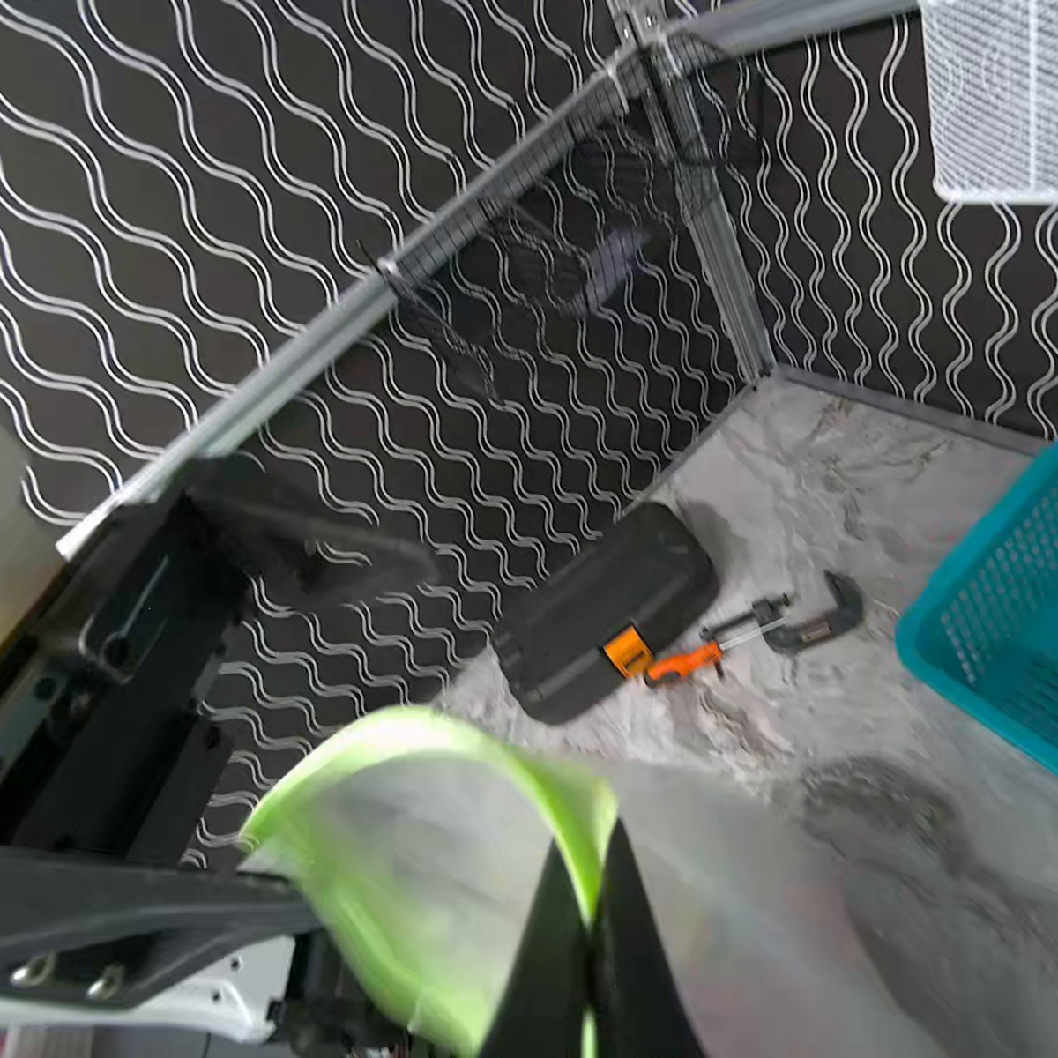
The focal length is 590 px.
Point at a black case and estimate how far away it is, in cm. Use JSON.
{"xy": [645, 578], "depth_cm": 62.5}
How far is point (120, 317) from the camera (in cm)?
49.8
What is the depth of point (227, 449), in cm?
55.2
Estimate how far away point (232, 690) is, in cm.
66.4
